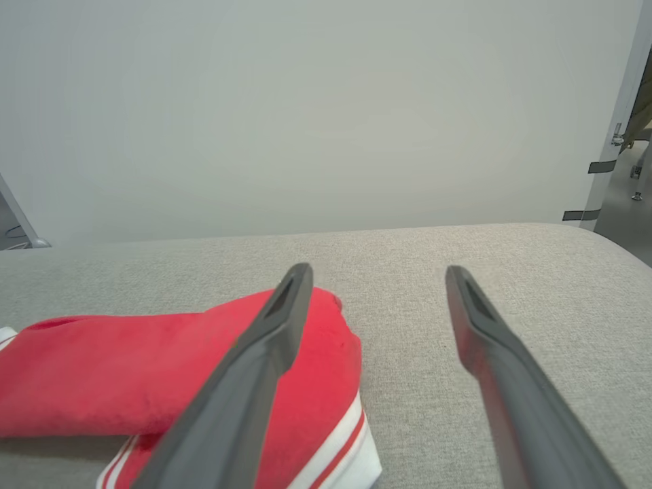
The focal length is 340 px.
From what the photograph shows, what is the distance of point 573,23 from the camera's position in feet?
1.395

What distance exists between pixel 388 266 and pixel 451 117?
32.0 centimetres

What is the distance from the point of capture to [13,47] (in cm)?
59.6

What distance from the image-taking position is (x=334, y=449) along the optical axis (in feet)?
0.508

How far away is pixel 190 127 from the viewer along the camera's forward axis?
2.013 feet

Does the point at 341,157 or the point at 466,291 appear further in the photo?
the point at 341,157

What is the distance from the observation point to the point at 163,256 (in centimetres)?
42.6

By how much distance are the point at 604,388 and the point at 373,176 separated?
466 millimetres

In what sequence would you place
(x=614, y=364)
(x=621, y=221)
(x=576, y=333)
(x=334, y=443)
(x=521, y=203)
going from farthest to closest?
(x=621, y=221), (x=521, y=203), (x=576, y=333), (x=614, y=364), (x=334, y=443)

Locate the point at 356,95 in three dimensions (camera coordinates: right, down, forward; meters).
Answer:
(0.051, -0.241, 0.532)

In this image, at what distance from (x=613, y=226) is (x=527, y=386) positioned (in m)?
1.451

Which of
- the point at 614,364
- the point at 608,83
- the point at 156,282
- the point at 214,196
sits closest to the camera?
the point at 614,364

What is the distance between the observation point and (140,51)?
0.561 metres

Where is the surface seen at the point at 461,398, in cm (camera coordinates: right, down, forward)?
(8.9, 10.1, 20.9)

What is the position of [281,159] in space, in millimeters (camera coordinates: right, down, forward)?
(-78, -154, 614)

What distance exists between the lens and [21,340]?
25.9 cm

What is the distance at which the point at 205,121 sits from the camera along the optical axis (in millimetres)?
604

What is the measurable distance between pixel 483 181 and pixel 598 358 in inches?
15.97

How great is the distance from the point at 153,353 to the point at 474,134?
533 millimetres

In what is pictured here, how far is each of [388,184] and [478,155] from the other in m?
0.164

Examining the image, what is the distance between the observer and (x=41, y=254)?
481 mm

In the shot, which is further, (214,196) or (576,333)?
(214,196)

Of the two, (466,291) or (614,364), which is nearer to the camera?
(466,291)
